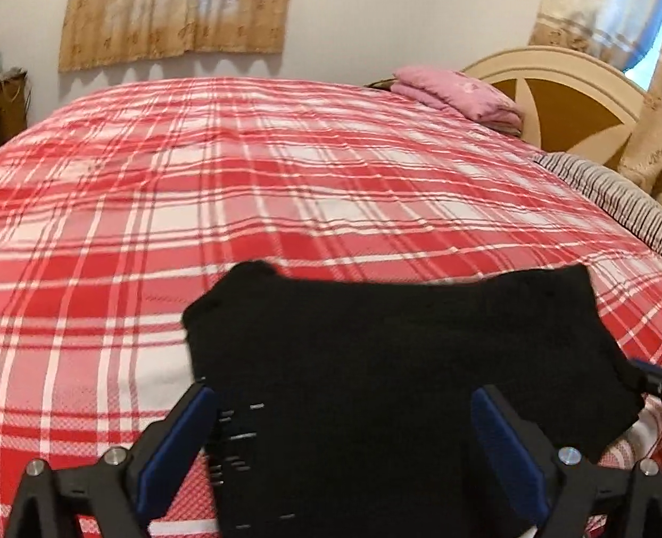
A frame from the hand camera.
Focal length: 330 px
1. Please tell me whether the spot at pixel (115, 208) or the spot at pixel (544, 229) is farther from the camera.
spot at pixel (544, 229)
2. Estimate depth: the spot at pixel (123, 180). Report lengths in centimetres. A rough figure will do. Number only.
31
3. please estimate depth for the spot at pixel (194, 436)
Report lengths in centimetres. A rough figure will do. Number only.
9
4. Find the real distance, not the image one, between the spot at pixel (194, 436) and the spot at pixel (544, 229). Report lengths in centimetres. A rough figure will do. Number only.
51
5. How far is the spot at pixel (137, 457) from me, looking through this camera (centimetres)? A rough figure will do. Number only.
6
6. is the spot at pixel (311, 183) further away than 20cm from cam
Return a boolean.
True
